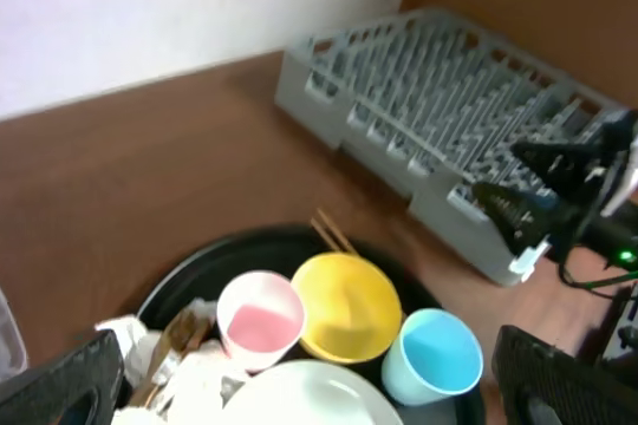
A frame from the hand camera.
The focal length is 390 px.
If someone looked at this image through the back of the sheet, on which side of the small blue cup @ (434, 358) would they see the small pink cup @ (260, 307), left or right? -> right
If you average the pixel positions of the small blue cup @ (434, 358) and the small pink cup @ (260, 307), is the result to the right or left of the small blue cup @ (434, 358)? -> left
